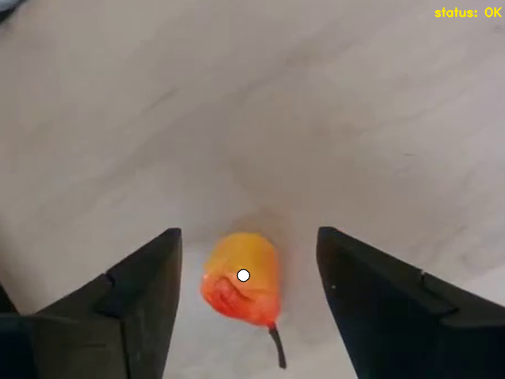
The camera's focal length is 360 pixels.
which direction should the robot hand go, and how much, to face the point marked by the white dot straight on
0.0 centimeters to the left, 1.8 centimeters down
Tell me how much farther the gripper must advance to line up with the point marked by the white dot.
0.9 centimeters
